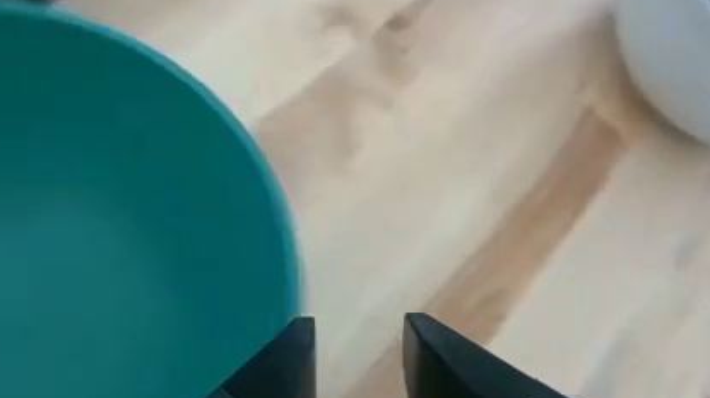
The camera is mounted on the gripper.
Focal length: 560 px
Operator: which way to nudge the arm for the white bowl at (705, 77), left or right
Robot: Right.
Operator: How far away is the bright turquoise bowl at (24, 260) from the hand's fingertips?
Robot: 117 mm.
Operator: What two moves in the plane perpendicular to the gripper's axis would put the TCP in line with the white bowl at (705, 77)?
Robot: Right: 161 mm / up: 42 mm.
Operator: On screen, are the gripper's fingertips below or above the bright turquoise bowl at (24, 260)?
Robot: Below.
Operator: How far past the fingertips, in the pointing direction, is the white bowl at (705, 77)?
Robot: 150 mm.
